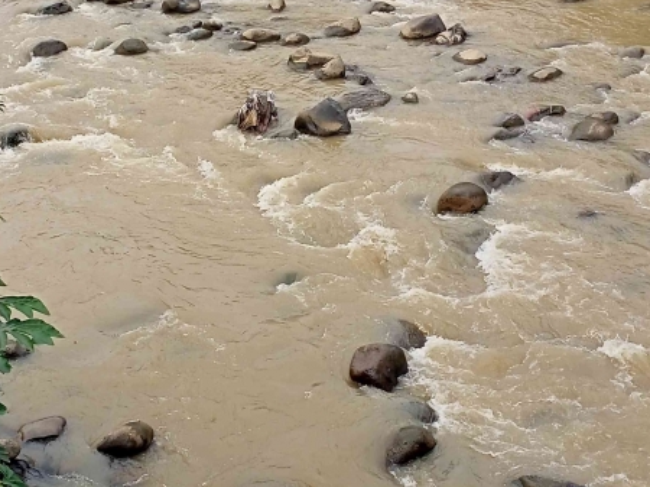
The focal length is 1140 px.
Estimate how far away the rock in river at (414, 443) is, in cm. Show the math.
Edges: (384, 457), (434, 435)
Actual size ~ 30.4 cm
Size in the image = sqrt((434 - 384)**2 + (457 - 435)**2) = 55 px
Distance from the camera = focal length * actual size / size in the image = 1140 * 30.4 / 55 = 630.1 cm
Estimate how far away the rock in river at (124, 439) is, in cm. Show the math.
Edges: (104, 454), (151, 427)
Actual size ~ 30.8 cm
Size in the image = sqrt((151 - 104)**2 + (454 - 427)**2) = 54 px
Distance from the camera = focal length * actual size / size in the image = 1140 * 30.8 / 54 = 650.2 cm
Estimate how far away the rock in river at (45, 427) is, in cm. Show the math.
Edges: (19, 435), (66, 424)
Actual size ~ 28.0 cm
Size in the image = sqrt((66 - 19)**2 + (435 - 424)**2) = 48 px
Distance from the camera = focal length * actual size / size in the image = 1140 * 28.0 / 48 = 665.0 cm
